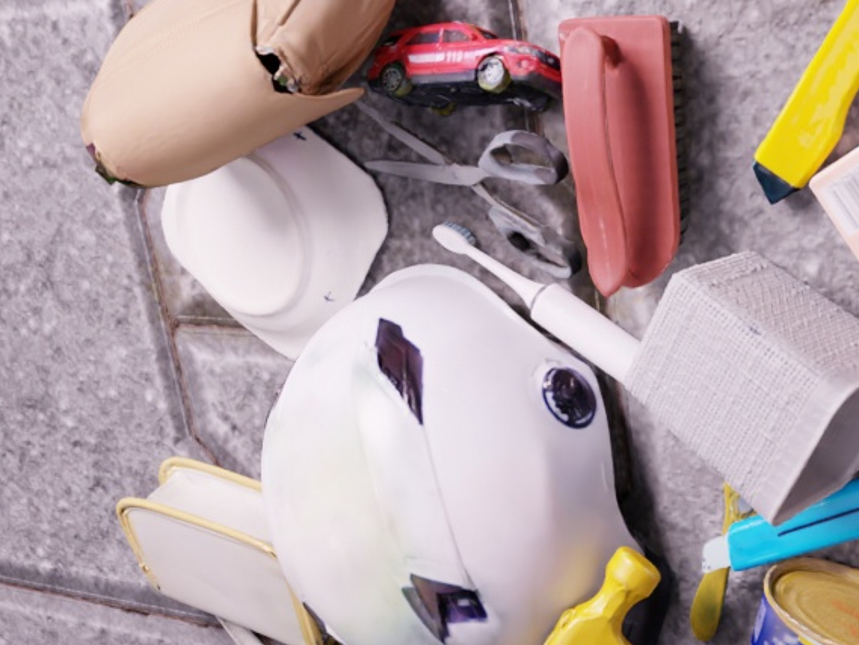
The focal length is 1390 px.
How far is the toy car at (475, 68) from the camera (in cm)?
77.0
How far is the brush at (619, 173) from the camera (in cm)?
73.2
